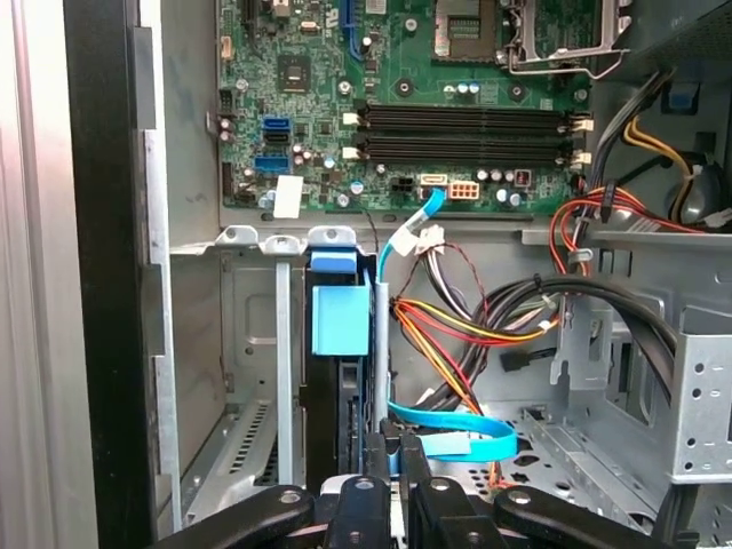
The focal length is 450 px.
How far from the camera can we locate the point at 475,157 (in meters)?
0.30

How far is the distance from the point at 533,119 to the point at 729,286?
15.8 cm

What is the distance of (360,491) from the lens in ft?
0.35

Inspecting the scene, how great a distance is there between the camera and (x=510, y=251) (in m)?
0.32

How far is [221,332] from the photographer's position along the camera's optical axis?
317mm

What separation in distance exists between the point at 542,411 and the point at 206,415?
0.24 m

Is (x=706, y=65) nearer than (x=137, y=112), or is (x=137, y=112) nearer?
(x=137, y=112)

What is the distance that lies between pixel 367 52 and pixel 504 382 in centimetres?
25.2

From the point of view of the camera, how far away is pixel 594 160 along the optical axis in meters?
0.31

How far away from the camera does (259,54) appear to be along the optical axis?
285 mm

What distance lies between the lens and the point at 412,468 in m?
0.13

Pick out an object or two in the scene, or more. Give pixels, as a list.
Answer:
- light blue data cable (492, 445)

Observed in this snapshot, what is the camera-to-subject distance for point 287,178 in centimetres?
24.5

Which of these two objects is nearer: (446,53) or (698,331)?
(698,331)

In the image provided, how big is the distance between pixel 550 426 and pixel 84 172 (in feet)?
1.04

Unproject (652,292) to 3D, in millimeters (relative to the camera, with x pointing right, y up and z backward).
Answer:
(153, -6, -239)

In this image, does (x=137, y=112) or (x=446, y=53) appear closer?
(x=137, y=112)

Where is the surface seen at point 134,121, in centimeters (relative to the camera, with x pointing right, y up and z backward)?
(-7.4, 5.1, -14.3)
